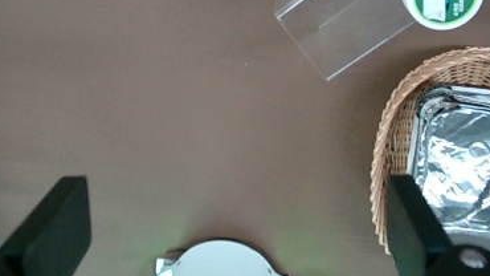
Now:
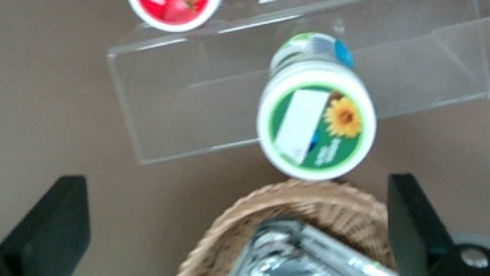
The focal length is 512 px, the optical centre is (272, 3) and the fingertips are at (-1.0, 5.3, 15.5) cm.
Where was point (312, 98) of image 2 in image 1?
out of view
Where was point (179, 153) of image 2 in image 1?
[349, 62]
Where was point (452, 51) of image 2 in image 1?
out of view
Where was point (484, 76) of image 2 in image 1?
out of view
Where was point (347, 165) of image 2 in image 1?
[474, 8]
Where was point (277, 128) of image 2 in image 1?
[421, 4]
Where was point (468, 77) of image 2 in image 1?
out of view
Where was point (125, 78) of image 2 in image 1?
[292, 28]
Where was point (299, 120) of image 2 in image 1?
out of view
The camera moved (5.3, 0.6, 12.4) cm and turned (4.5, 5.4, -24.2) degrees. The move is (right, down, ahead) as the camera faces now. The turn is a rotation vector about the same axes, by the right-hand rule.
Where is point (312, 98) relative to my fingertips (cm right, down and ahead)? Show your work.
In image 1: out of view, so can't triangulate
Depth by eye ≈ 23.7 cm
Right of the camera = (x − centre x) × depth ÷ focal length = (312 − 272) × 23.7 ÷ 512 = 1.9 cm
Down from the camera = (y − centre y) × depth ÷ focal length = (98 − 3) × 23.7 ÷ 512 = 4.4 cm
From the fingertips = (right, down, depth) − fingertips = (1.9, 4.4, 23.7) − (-1.0, 5.3, 15.5) = (2.9, -0.9, 8.2) cm
Is that point where the fingertips would close? no
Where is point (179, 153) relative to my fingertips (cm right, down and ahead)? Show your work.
In image 1: (349, 62)
Lens distortion: small
Without the rotation = (349, 62) rotated by (-4.5, -5.4, 24.2) degrees = (263, 118)
Parallax in x = 263 − 179 = 84 px
Pixels from centre = 263 − 272 = -9 px
Depth = (focal length × move right − pixels from centre × move ahead) ÷ parallax = (512 × 5.3 − (-9) × 12.4) ÷ 84 = (2713.6 − (-111.6)) ÷ 84 = 2825.2 ÷ 84 = 33.6 cm
Right of the camera = (x − centre x) × depth ÷ focal length = (179 − 272) × 33.6 ÷ 512 = -6.1 cm
Down from the camera = (y − centre y) × depth ÷ focal length = (153 − 3) × 33.6 ÷ 512 = 9.8 cm
From the fingertips = (right, down, depth) − fingertips = (-6.1, 9.8, 33.6) − (-1.0, 5.3, 15.5) = (-5.1, 4.5, 18.1) cm
Is that point where the fingertips would close? no
